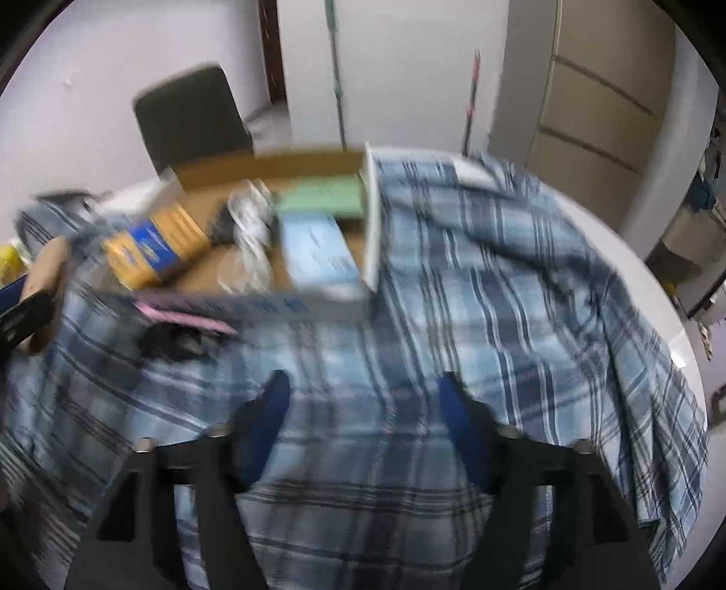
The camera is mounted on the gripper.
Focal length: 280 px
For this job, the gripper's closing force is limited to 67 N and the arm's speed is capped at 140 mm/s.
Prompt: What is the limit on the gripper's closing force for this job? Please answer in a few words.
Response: 67 N

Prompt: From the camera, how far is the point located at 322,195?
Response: Depth: 0.231 m.

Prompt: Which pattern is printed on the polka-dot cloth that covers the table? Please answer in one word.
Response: Plaid

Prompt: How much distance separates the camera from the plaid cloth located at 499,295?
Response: It's 0.195 m away.

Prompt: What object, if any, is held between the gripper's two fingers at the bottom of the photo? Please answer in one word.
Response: Nothing

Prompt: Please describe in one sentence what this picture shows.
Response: Two dark gripper fingers are positioned above a table draped with patterned fabric, on which an open box containing several small items rests.

